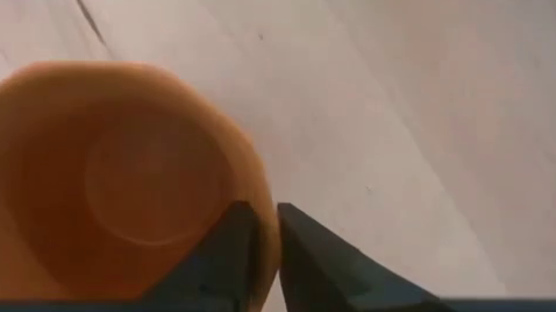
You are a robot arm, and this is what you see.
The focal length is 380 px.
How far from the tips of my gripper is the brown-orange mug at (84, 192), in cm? Around 8.7 centimeters
